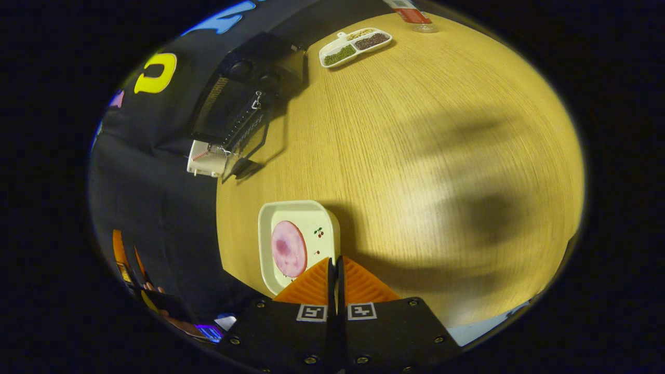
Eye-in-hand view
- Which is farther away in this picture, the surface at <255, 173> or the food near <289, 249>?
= surface at <255, 173>
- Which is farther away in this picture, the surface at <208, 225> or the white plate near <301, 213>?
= surface at <208, 225>
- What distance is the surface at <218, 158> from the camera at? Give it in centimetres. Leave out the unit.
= 48.5
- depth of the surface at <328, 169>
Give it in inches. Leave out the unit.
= 8.3
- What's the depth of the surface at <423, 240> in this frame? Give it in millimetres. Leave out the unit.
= 127
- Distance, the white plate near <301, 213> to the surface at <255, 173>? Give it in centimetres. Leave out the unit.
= 22.6
